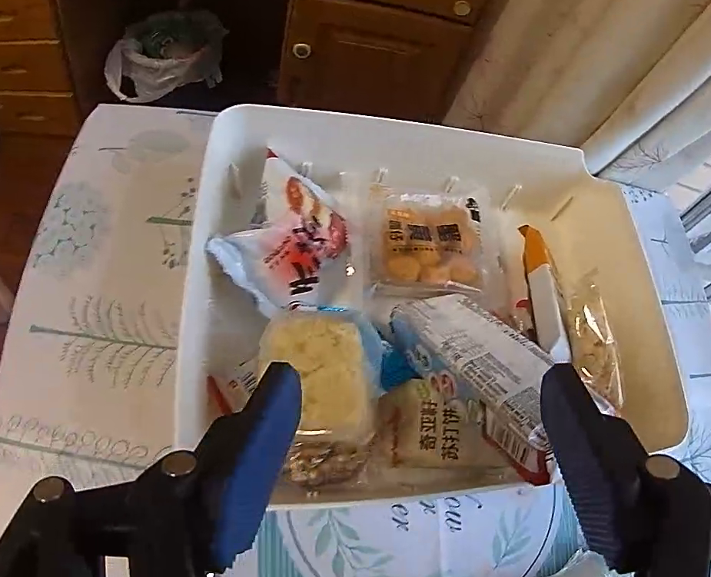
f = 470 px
Q: Give the depth of the spot at (96,76) relative to the camera. Give it in centimeters. Answer in a sentence.
A: It's about 93.1 centimetres away.
Q: Depth of the spot at (168,81) minus depth of the spot at (526,201) (centimeters)? Tell me briefly.
A: by 60.2 centimetres
Q: Along the viewing direction, how far away is the spot at (656,565) (centimeters)? Tell me briefly.
A: 5.0 centimetres or so.
Q: Distance of the spot at (526,201) relative to the spot at (494,77) (centimeters)? Tell me briefly.
A: Approximately 37.1 centimetres.
Q: Does the spot at (494,77) sit beyond the 200 centimetres mark from the camera?
A: no
